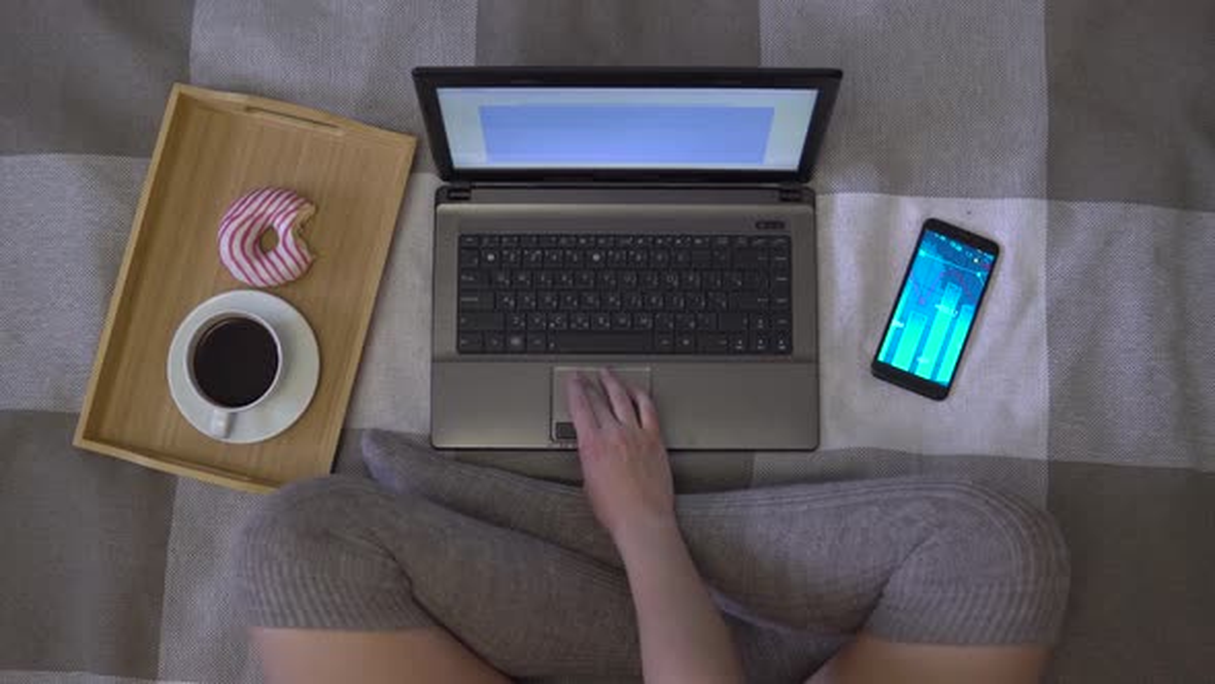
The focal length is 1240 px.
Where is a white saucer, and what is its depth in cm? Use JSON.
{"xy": [287, 384], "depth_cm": 110.8}
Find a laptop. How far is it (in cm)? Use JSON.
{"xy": [625, 250], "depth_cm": 113.2}
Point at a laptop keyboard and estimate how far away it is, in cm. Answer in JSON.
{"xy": [625, 295], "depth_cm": 112.8}
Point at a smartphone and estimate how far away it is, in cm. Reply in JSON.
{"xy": [935, 310], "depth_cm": 113.8}
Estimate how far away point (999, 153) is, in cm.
116.6
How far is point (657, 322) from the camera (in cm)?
112.8
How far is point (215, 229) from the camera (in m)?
1.136
